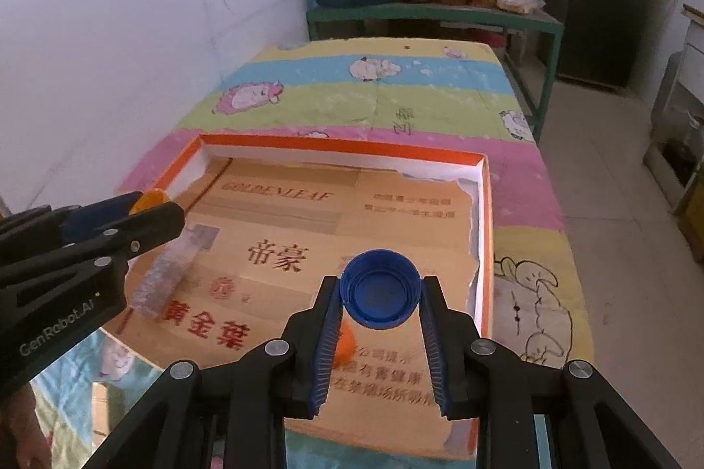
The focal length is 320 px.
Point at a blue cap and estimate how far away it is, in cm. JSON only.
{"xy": [378, 283], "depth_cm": 12.0}
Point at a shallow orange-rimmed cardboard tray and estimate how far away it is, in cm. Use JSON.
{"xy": [288, 208], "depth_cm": 26.3}
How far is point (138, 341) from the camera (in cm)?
17.3
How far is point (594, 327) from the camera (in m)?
0.666
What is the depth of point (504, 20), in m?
0.804
